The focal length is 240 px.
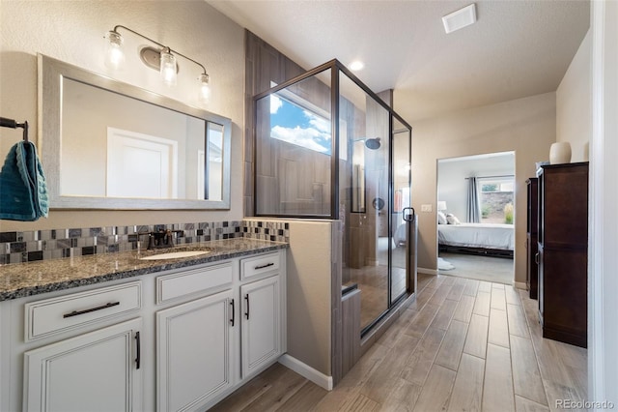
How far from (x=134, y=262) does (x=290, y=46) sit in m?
2.31

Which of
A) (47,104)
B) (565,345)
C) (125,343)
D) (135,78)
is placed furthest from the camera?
(565,345)

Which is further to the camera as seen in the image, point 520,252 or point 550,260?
point 520,252

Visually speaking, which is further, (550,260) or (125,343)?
(550,260)

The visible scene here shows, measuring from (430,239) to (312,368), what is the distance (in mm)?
3334

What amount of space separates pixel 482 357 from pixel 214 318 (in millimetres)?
1971

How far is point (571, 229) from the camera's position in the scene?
80.4 inches

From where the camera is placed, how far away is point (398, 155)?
312 cm

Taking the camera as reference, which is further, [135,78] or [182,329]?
[135,78]

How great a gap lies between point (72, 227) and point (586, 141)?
398 cm

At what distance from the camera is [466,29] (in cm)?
213

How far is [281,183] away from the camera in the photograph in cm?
230

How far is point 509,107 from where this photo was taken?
3.59 meters

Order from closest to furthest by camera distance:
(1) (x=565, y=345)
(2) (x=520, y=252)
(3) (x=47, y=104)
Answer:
1. (3) (x=47, y=104)
2. (1) (x=565, y=345)
3. (2) (x=520, y=252)

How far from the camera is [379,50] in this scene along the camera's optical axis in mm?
2443

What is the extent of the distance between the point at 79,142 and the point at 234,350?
143 centimetres

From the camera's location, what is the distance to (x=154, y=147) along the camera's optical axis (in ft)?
5.27

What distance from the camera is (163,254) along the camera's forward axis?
1471 millimetres

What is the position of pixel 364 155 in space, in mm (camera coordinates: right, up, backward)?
(653, 596, -2863)

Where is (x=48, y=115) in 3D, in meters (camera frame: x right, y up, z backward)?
(-1.29, 0.45, -1.21)

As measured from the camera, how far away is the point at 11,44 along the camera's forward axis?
1126 mm

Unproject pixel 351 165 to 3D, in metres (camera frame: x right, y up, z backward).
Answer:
(0.47, 0.44, -2.67)

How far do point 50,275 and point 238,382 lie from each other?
108cm
